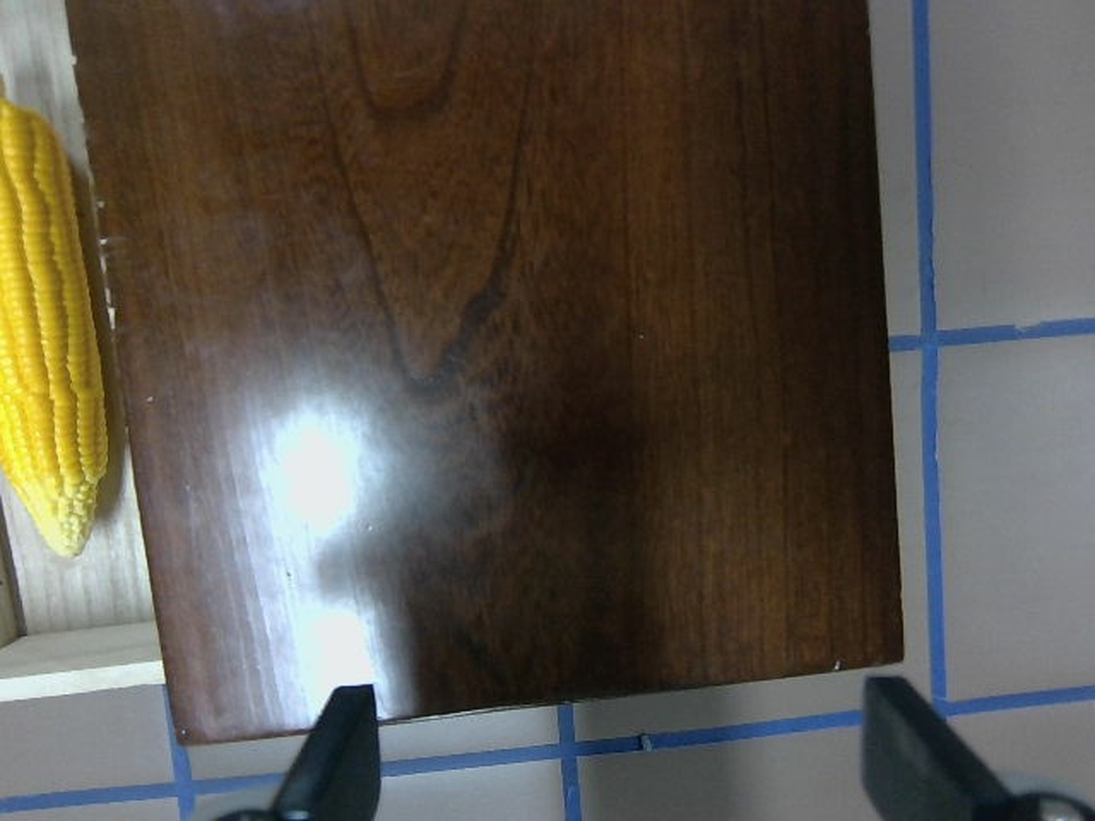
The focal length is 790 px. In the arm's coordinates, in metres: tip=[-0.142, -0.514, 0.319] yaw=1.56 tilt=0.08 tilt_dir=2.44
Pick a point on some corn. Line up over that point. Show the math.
Corn: at (52, 375)
Going straight down, the gripper lands at: (574, 559)
Gap right in the picture: about -0.232 m
Gap up in the picture: about 0.068 m
Picture right, in the arm's axes = (cos(yaw), sin(yaw)) = (cos(1.56), sin(1.56)) = (0.011, 1.000)
Picture up, in the arm's axes = (-sin(yaw), cos(yaw)) = (-1.000, 0.011)
Move = gap right * picture right + gap up * picture up = -0.232 * (0.011, 1.000) + 0.068 * (-1.000, 0.011) = (-0.071, -0.231) m
New position = tip + move = (-0.142, -0.514) + (-0.071, -0.231) = (-0.213, -0.745) m
Length of the move = sqrt((-0.071)^2 + (-0.231)^2) = 0.242 m
Lined up before the move (within 0.02 m)? 0.242 >= 0.02, so no
